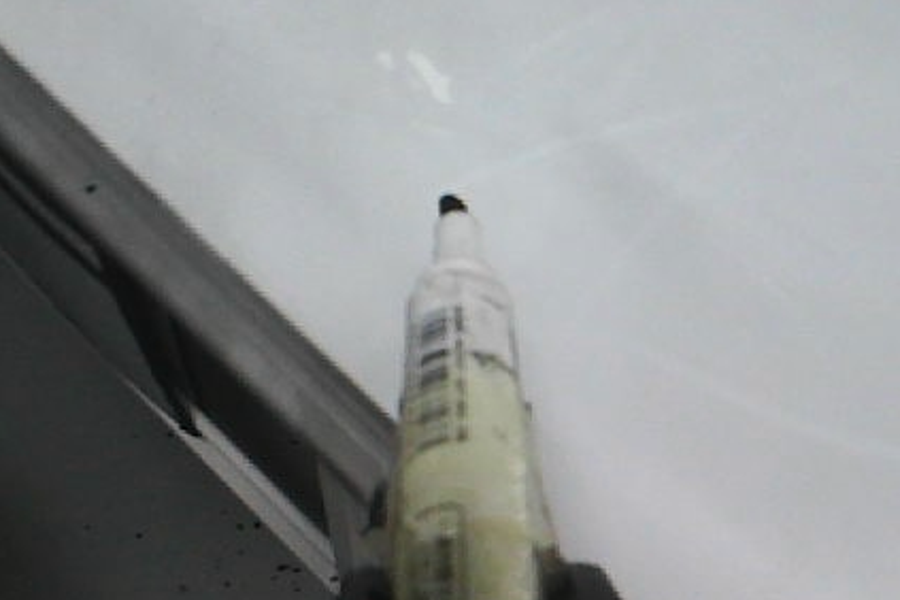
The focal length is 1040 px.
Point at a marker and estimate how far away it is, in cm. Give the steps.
Position in the image: (471, 552)
Endpoints: (392, 546), (554, 546)
Apparent size = 554 - 392 = 162 px
Actual size ≈ 1.7 cm
Depth = focal length × actual size / apparent size = 1040 × 1.7 / 162 = 10.9 cm
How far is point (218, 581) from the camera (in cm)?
110.4
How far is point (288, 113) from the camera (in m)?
0.248
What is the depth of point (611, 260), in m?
0.217
